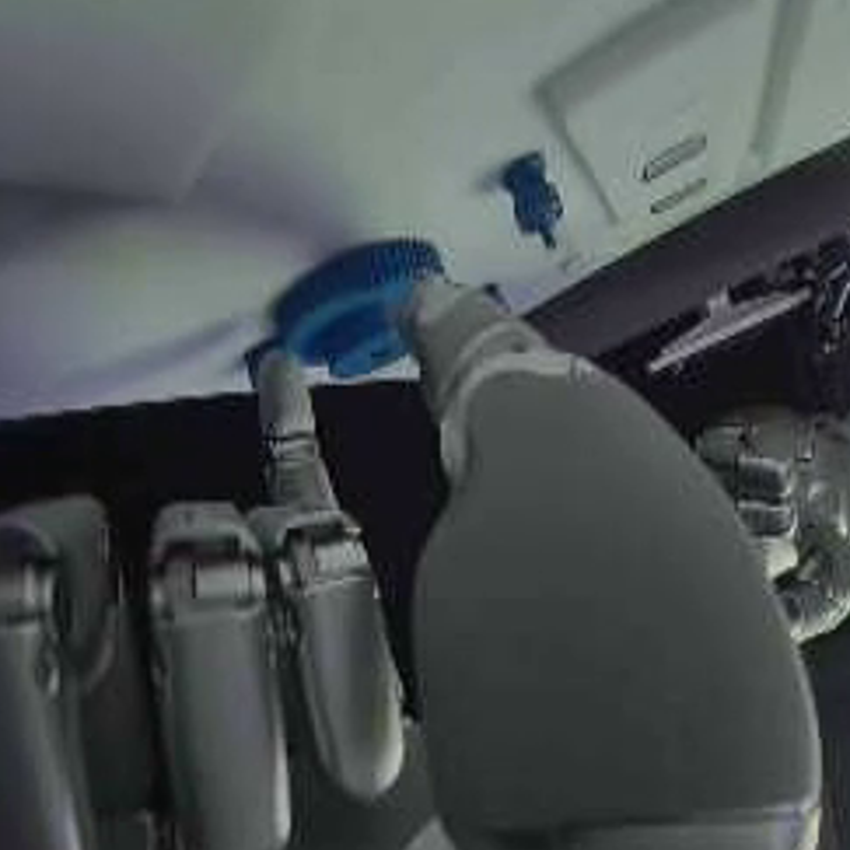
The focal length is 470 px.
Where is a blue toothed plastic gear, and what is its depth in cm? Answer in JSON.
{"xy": [341, 316], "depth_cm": 15.0}
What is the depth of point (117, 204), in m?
0.075
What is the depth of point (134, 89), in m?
0.053
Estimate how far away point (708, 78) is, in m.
0.091
